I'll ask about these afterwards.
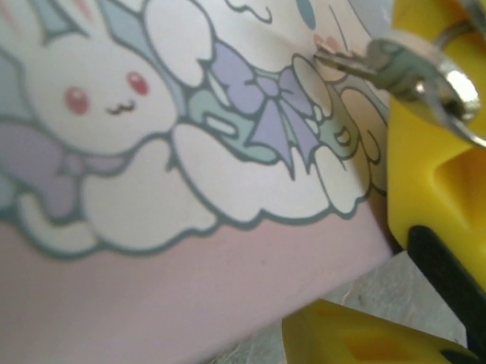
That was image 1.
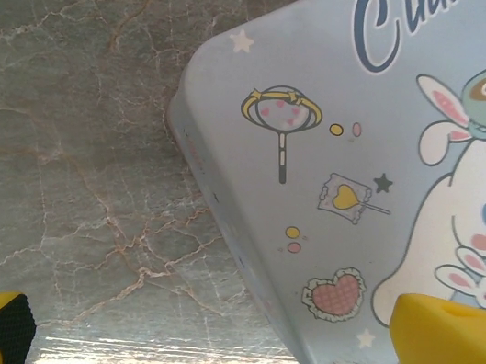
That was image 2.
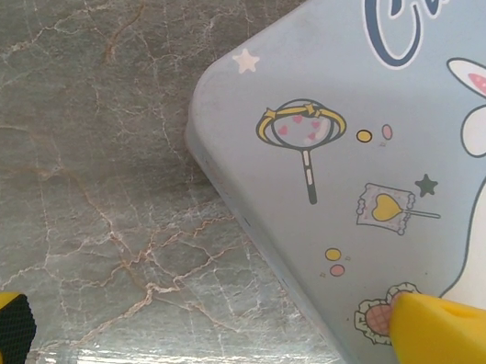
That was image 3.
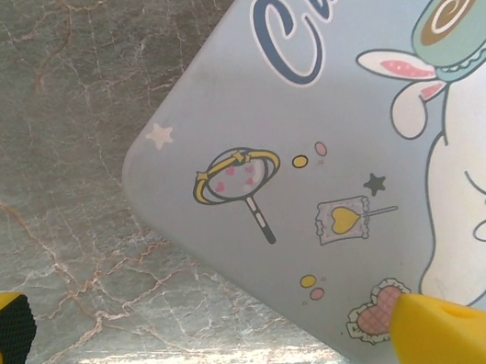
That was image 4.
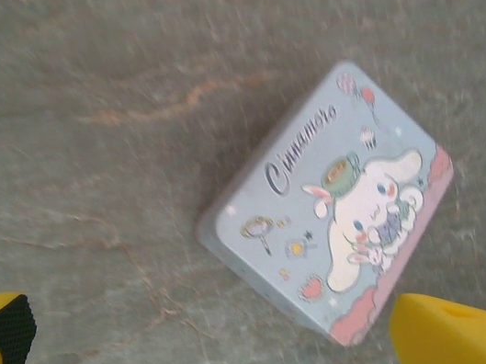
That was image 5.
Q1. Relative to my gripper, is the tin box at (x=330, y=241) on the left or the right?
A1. right

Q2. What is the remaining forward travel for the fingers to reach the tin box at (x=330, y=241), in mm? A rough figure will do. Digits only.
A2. 133

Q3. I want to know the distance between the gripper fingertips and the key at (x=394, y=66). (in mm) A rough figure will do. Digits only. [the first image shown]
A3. 73

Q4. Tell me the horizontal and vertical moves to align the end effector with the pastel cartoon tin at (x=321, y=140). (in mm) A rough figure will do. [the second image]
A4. right by 29; up by 39

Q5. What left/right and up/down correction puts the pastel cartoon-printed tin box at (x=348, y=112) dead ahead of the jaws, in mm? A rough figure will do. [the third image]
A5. right by 36; up by 46

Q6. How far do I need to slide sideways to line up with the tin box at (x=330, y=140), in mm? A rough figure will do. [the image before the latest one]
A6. right by 30

